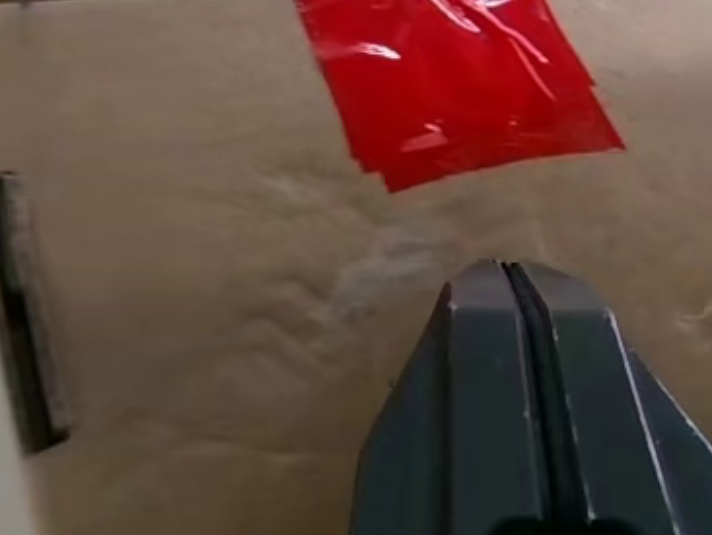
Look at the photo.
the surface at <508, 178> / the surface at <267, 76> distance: 40mm
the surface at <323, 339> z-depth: 99mm
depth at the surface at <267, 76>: 118mm
